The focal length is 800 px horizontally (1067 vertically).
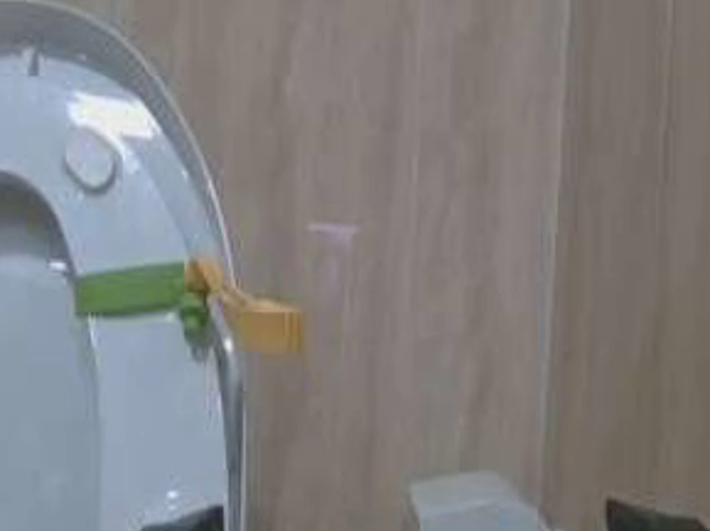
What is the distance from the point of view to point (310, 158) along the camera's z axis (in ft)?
2.697

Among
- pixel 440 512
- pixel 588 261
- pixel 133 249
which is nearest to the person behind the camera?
pixel 133 249

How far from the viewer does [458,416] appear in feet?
2.615

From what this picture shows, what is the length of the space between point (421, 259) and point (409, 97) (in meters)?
0.128

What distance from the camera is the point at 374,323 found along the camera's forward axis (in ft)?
2.647

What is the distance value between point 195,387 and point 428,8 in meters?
0.455

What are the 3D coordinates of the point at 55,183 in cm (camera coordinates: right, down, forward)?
(-20.1, -4.1, 54.6)

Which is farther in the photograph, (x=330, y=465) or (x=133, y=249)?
(x=330, y=465)

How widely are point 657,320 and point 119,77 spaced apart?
0.433m

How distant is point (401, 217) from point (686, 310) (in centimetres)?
31.8

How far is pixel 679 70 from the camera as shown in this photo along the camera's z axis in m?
0.616

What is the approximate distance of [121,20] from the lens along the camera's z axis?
83.1 centimetres

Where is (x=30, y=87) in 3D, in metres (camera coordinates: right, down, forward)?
(-0.229, -0.094, 0.576)

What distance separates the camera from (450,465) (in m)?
0.794

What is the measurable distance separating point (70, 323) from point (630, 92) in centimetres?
49.4

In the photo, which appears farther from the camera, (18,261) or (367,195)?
(367,195)

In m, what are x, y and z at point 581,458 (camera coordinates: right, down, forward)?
(0.216, 0.138, 0.752)

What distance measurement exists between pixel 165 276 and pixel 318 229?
31.1 centimetres

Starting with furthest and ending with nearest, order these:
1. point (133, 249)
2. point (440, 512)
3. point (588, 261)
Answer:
point (588, 261) > point (440, 512) > point (133, 249)

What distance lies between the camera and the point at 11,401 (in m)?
0.561

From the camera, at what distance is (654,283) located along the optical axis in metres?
0.628

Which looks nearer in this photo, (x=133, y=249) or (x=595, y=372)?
(x=133, y=249)

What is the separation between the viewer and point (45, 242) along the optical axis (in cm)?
56.6
